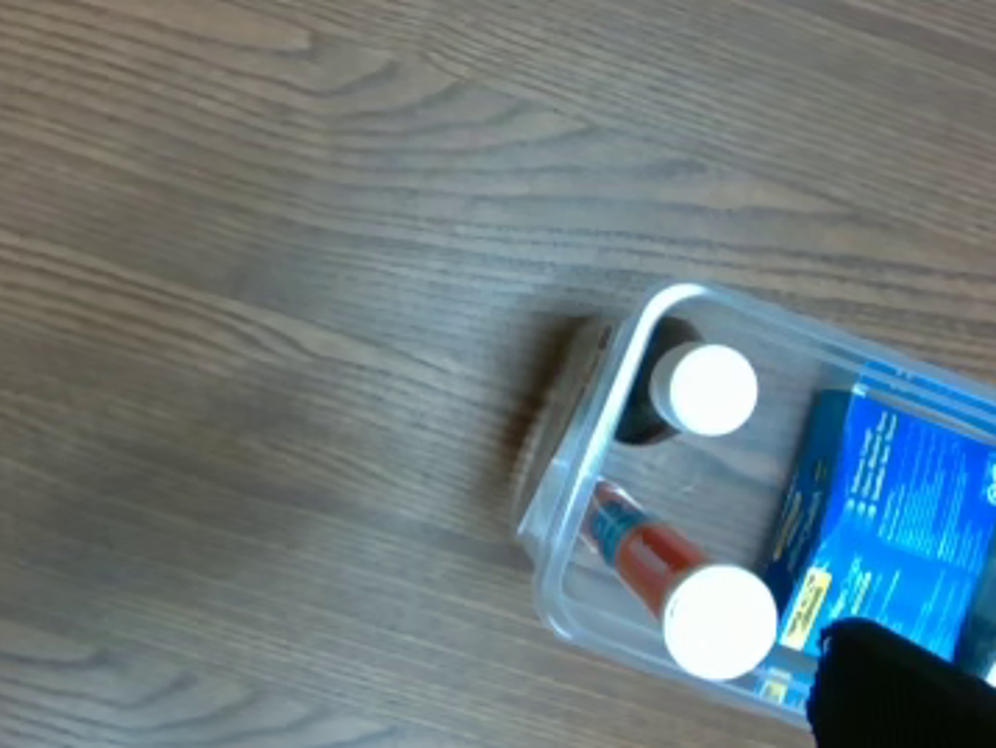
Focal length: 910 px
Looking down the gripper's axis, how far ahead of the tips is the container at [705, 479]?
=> Approx. 26.8 cm.
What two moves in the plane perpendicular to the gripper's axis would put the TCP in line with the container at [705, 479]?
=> Move 14.8 cm to the right and 16.9 cm down.
